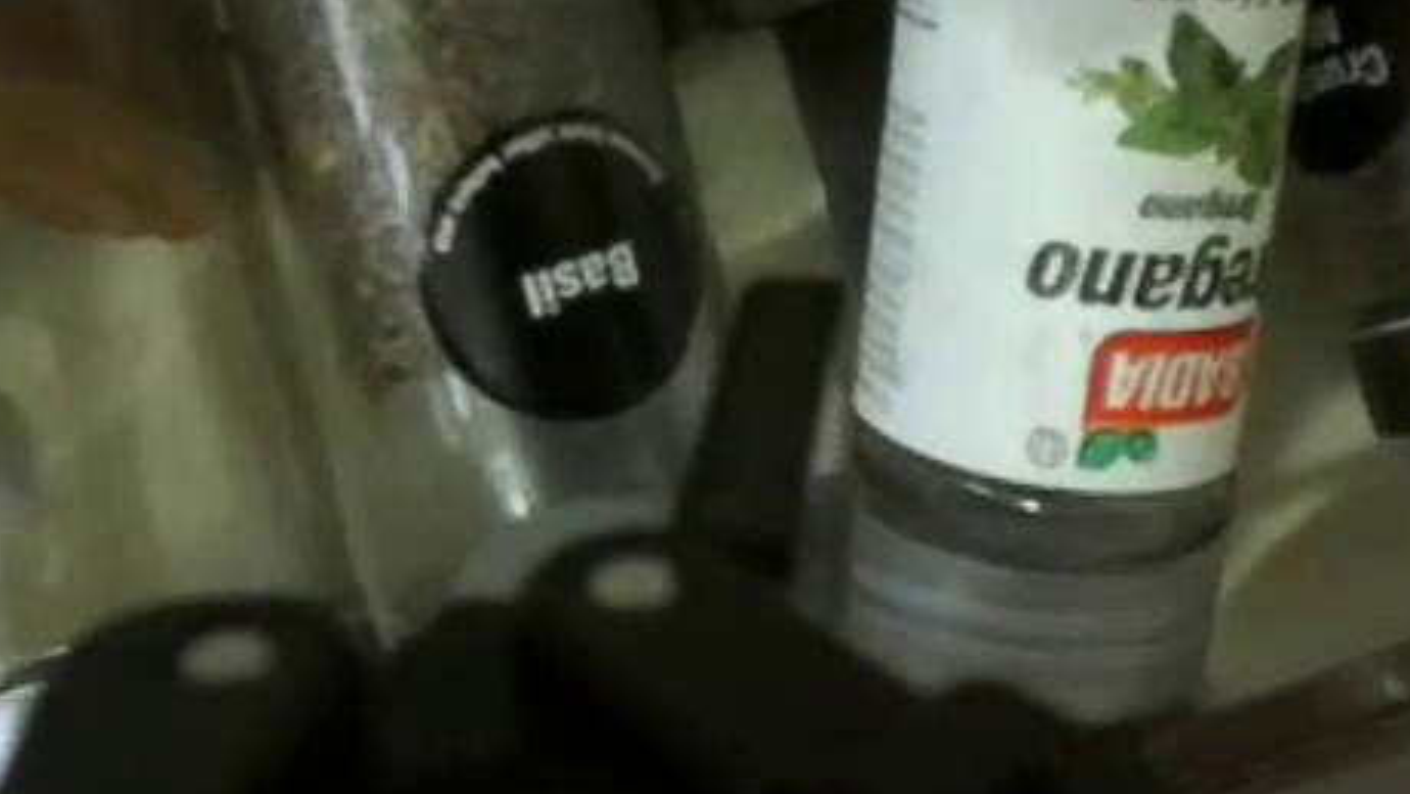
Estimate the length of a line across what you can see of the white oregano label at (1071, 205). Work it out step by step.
True size ≈ 4.0 cm
Opposite edges: (882, 181), (1268, 230)
Apparent size = sqrt((1268 - 882)^2 + (230 - 181)^2) = 389 px
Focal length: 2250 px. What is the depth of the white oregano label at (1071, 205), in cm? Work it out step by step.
Depth = focal length * true size / apparent size = 2250 * 4.0 / 389 = 23.1 cm
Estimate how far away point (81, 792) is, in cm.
9.7
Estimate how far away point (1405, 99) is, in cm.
25.6
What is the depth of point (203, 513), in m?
0.216
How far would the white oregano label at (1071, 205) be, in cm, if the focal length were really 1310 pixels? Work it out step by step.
Depth = focal length * true size / apparent size = 1310 * 4.0 / 389 = 13.5 cm
